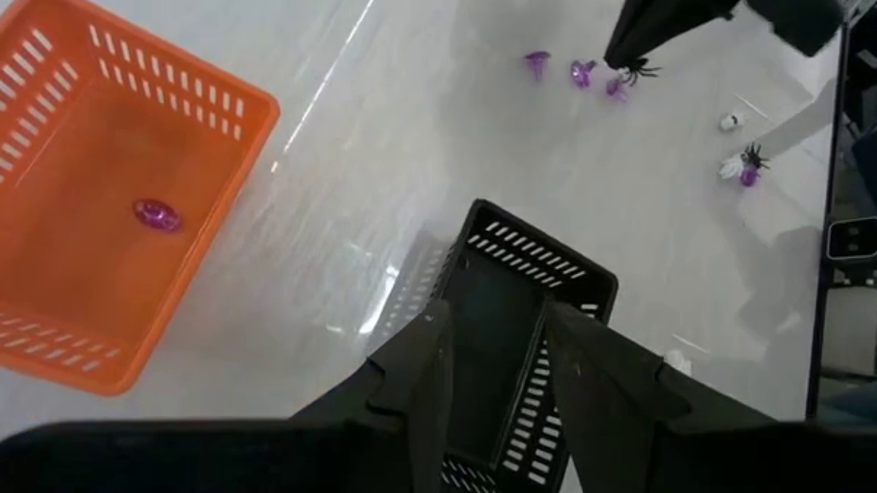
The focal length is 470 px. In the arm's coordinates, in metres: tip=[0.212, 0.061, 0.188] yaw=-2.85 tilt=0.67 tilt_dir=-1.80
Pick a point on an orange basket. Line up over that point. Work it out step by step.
Orange basket: pixel (128, 125)
Where the gripper would land: (360, 338)
Offset right in the image ≈ -0.135 m
Offset up in the image ≈ 0.115 m
Image right, in the arm's axes = (cos(yaw), sin(yaw)) = (cos(-2.85), sin(-2.85)) = (-0.958, -0.287)
Image up, in the arm's axes = (-sin(yaw), cos(yaw)) = (0.287, -0.958)
Move = offset right × image right + offset up × image up = -0.135 × (-0.958, -0.287) + 0.115 × (0.287, -0.958) = (0.162, -0.071) m
Goal = tip + move = (0.212, 0.061) + (0.162, -0.071) = (0.374, -0.010) m
Distance to move = √(0.162² + (-0.071)²) = 0.177 m
Lined up before moving (within 0.02 m)? 0.177 ≥ 0.02, so no
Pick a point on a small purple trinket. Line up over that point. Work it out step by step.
Small purple trinket: pixel (154, 212)
Where the gripper would land: (360, 338)
Offset right in the image ≈ -0.115 m
Offset up in the image ≈ 0.066 m
Image right, in the arm's axes = (cos(yaw), sin(yaw)) = (cos(-2.85), sin(-2.85)) = (-0.958, -0.287)
Image up, in the arm's axes = (-sin(yaw), cos(yaw)) = (0.287, -0.958)
Move = offset right × image right + offset up × image up = -0.115 × (-0.958, -0.287) + 0.066 × (0.287, -0.958) = (0.129, -0.030) m
Goal = tip + move = (0.212, 0.061) + (0.129, -0.030) = (0.341, 0.031) m
Distance to move = √(0.129² + (-0.030)²) = 0.132 m
Lined up before moving (within 0.02 m)? 0.132 ≥ 0.02, so no
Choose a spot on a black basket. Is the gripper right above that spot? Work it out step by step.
Black basket: pixel (510, 267)
Where the gripper would land: (360, 338)
Offset right in the image ≈ 0.103 m
Offset up in the image ≈ 0.050 m
Image right, in the arm's axes = (cos(yaw), sin(yaw)) = (cos(-2.85), sin(-2.85)) = (-0.958, -0.287)
Image up, in the arm's axes = (-sin(yaw), cos(yaw)) = (0.287, -0.958)
Move = offset right × image right + offset up × image up = 0.103 × (-0.958, -0.287) + 0.050 × (0.287, -0.958) = (-0.084, -0.077) m
Goal = tip + move = (0.212, 0.061) + (-0.084, -0.077) = (0.128, -0.016) m
Distance to move = √((-0.084)² + (-0.077)²) = 0.114 m
Lined up (within 0.02 m)? 0.114 ≥ 0.02, so no
